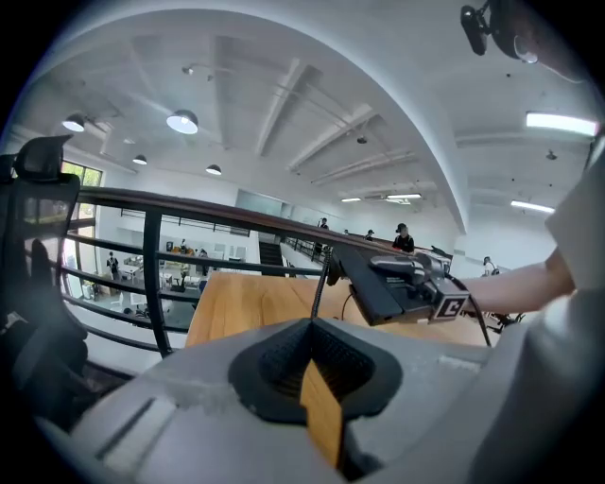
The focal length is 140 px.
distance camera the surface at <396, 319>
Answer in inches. roughly 6.4 in
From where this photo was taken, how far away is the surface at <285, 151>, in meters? roughly 4.481 m
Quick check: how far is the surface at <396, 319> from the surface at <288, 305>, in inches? roughly 14.2 in
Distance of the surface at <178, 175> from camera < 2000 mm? no
